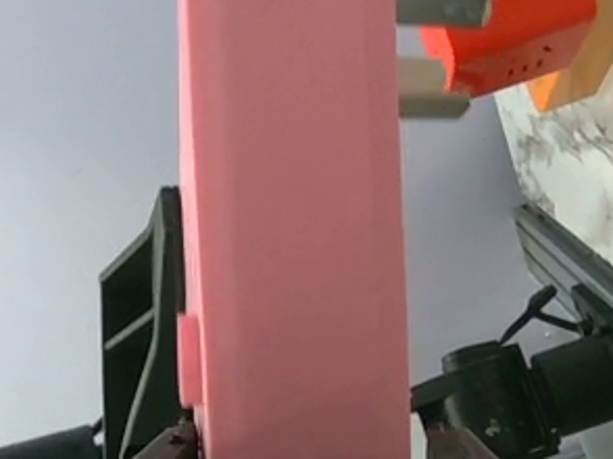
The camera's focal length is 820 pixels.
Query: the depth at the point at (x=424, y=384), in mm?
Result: 551
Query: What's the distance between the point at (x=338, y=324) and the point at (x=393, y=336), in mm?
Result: 8
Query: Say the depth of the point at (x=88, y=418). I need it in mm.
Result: 877
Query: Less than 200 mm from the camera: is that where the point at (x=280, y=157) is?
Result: Yes.
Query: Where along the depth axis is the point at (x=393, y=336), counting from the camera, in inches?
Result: 5
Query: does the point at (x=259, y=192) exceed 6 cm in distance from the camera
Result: Yes.
